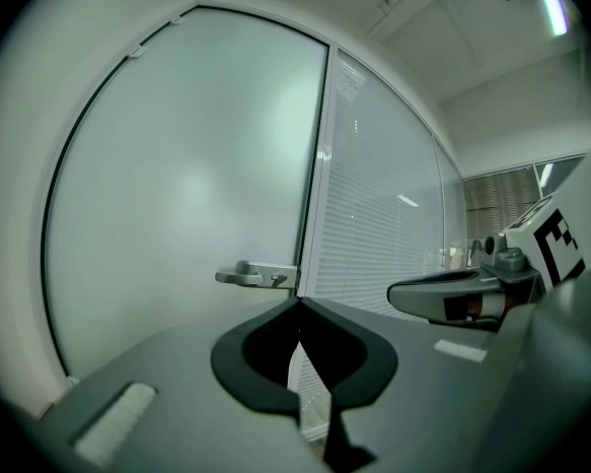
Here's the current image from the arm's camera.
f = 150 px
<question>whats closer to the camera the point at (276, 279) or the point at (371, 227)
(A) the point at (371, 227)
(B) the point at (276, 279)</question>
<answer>B</answer>
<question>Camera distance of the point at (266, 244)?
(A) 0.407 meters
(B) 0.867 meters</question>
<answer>A</answer>
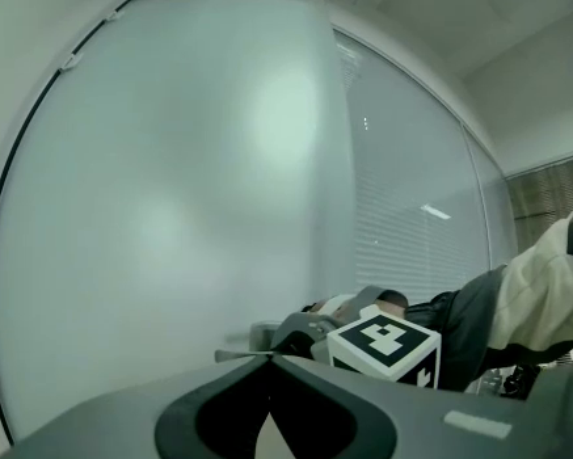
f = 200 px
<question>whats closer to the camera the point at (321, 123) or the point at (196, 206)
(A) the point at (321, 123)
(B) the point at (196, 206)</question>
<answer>B</answer>
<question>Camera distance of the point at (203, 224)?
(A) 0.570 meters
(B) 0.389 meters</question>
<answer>B</answer>
